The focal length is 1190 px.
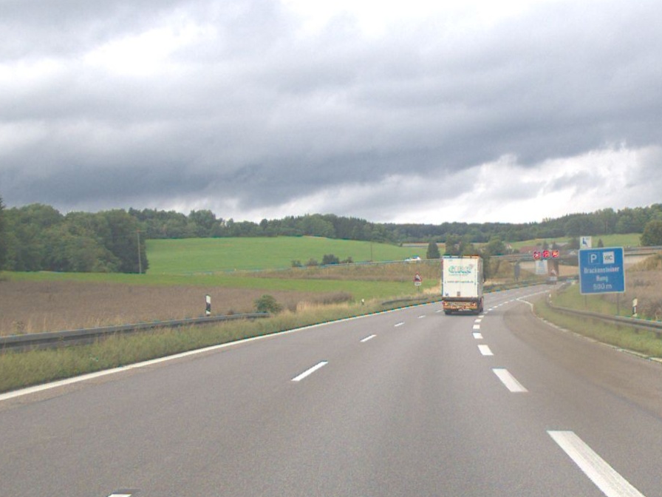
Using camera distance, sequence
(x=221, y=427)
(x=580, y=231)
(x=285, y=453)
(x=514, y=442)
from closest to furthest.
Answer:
(x=285, y=453) → (x=514, y=442) → (x=221, y=427) → (x=580, y=231)

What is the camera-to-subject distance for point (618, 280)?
64.9m

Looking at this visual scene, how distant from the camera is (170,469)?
10.5 metres

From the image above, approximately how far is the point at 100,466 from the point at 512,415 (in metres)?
6.26

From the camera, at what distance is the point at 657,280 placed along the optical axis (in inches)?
2538

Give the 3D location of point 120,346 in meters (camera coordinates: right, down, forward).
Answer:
(-4.53, 2.03, 26.35)

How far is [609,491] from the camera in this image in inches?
367

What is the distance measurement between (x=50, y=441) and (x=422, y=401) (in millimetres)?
6302

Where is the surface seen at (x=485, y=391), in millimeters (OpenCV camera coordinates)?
(2494, 2204, 19072)

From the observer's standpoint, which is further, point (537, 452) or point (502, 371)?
point (502, 371)

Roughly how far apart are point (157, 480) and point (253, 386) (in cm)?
1010

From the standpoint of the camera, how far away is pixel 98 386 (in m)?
20.0

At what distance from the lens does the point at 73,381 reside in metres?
21.0

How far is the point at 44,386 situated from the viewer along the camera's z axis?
65.4ft

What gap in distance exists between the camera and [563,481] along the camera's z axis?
9.83m

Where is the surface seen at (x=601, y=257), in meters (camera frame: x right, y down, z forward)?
(14.91, 0.42, 65.02)

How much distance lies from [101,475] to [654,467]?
193 inches

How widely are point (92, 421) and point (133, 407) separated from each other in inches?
66.3

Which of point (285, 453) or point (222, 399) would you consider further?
point (222, 399)

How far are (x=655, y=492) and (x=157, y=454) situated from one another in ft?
15.8

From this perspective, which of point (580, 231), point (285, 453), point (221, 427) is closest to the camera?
point (285, 453)

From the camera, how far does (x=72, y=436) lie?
1299 centimetres
